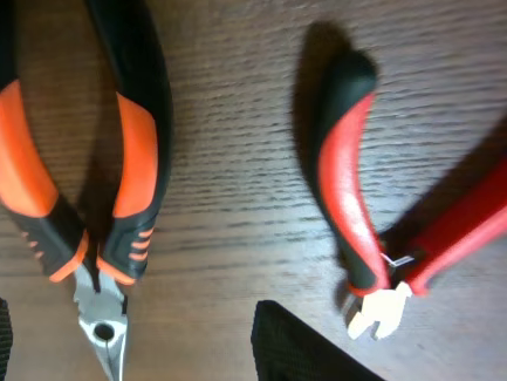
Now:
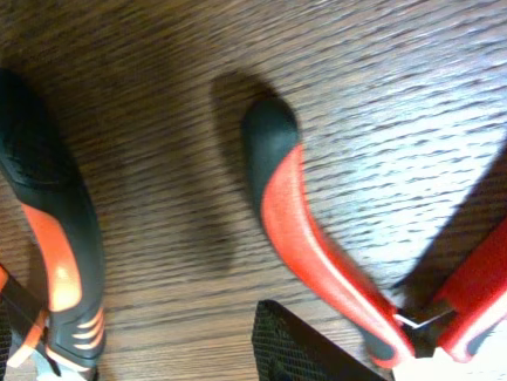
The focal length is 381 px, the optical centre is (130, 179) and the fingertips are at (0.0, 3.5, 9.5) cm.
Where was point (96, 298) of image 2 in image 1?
[156, 211]
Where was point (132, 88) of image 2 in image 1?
[236, 18]
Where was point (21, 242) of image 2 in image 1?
[71, 151]
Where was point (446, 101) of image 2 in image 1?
[473, 82]
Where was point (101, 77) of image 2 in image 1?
[213, 1]
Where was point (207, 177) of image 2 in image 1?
[270, 114]
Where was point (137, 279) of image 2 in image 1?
[173, 203]
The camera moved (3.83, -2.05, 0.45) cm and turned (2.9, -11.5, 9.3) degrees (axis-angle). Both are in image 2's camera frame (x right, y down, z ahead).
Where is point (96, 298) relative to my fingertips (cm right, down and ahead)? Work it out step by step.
Match in image 1: (156, 211)
Lens distortion: small
Corrected for the turn = (156, 211) rotated by (-2.9, 11.5, -9.3) degrees = (242, 221)
Disparity in x = 242 − 96 = 146 px
Pixels from centre = 242 − 130 = 112 px
Depth = (focal length × move right − pixels from centre × move ahead) ÷ disparity = (381 × 3.83 − 112 × 0.45) ÷ 146 = (1459.23 − 50.4) ÷ 146 = 1408.83 ÷ 146 = 9.6 cm
Right of the camera = (x − centre x) × depth ÷ focal length = (96 − 130) × 9.6 ÷ 381 = -0.9 cm
Down from the camera = (y − centre y) × depth ÷ focal length = (298 − 179) × 9.6 ÷ 381 = 3.0 cm
Offset = (right, down, depth) − fingertips = (-0.9, 3.0, 9.6) − (0.0, 3.5, 9.5) = (-0.9, -0.5, 0.1) cm
Would the fingertips close on that exact spot? yes
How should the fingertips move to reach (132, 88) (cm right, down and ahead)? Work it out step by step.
Match in image 1: (236, 18)
Lens distortion: small
Corrected for the turn = (236, 18) rotated by (-2.9, 11.5, -9.3) degrees = (292, 8)
Disparity in x = 292 − 132 = 160 px
Pixels from centre = 292 − 130 = 162 px
Depth = (focal length × move right − pixels from centre × move ahead) ÷ disparity = (381 × 3.83 − 162 × 0.45) ÷ 160 = (1459.23 − 72.9) ÷ 160 = 1386.33 ÷ 160 = 8.7 cm
Right of the camera = (x − centre x) × depth ÷ focal length = (132 − 130) × 8.7 ÷ 381 = 0.0 cm
Down from the camera = (y − centre y) × depth ÷ focal length = (88 − 179) × 8.7 ÷ 381 = -2.1 cm
Offset = (right, down, depth) − fingertips = (0.0, -2.1, 8.7) − (0.0, 3.5, 9.5) = (0.0, -5.6, -0.8) cm
Would the fingertips close on that exact spot? no
